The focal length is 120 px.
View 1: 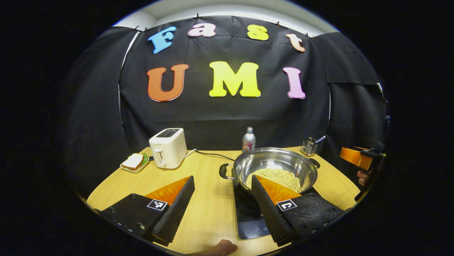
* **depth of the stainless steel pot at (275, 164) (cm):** 38
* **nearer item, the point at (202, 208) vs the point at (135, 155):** point at (202, 208)
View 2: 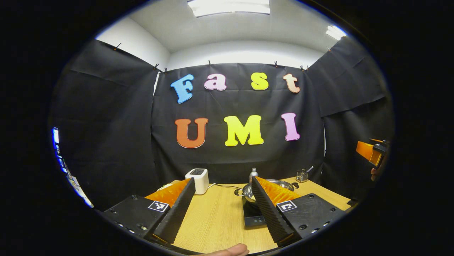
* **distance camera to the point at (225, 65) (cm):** 107
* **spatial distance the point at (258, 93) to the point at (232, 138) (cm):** 59
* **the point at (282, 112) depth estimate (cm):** 102
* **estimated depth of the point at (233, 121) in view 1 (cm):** 73
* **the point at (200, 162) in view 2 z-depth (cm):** 92
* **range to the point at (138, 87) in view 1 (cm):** 57
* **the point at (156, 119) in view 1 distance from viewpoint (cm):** 66
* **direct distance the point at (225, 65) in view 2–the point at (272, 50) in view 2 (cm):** 98
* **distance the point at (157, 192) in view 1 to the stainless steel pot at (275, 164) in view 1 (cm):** 40
